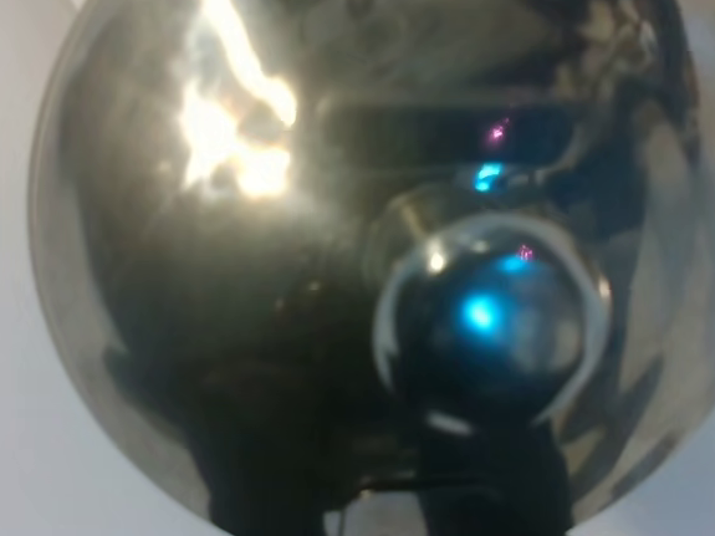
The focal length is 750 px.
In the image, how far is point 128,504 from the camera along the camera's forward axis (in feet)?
0.823

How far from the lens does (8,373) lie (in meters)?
0.256

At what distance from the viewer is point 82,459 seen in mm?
253

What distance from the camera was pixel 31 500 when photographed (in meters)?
0.250
